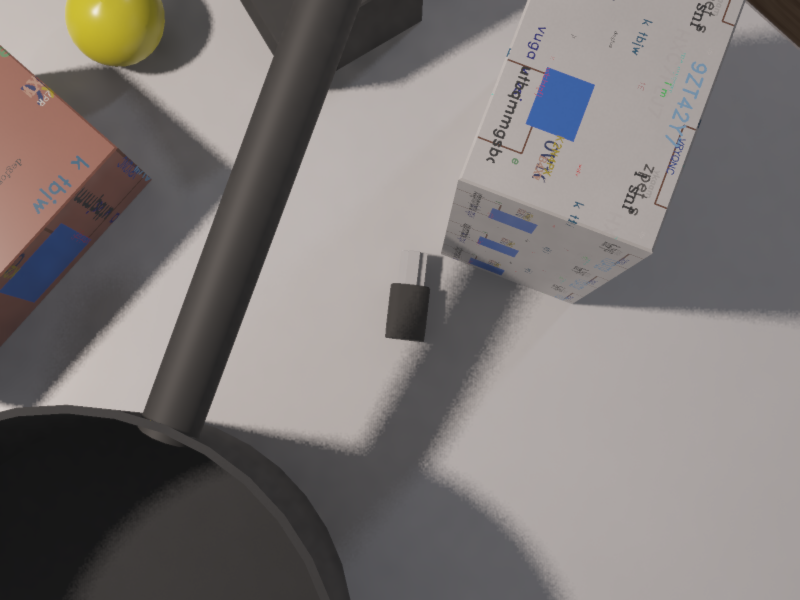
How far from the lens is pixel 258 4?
1.525 ft

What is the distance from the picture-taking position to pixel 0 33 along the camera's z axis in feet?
1.736

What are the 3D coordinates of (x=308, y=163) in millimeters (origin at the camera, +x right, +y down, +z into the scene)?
(-42, -62, 523)

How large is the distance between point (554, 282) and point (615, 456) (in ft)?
0.296

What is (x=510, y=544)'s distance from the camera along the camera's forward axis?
1.662ft

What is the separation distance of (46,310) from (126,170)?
3.14 inches

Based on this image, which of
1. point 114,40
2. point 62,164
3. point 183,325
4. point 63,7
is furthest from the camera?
point 63,7

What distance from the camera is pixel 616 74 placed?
0.353 meters

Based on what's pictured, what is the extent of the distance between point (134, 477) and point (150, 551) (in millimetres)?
33

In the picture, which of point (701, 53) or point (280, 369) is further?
point (280, 369)

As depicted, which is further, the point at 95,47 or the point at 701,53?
the point at 95,47

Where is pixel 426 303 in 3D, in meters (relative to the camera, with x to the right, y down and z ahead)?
(0.012, 0.002, 0.506)

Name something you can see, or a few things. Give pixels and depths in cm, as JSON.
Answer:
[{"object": "box", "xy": [586, 139], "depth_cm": 35.1}]

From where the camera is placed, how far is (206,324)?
1.292ft

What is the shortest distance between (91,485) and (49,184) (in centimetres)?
13.6

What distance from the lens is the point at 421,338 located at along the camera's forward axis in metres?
0.504

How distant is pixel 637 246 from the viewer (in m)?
0.348

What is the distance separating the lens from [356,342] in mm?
515
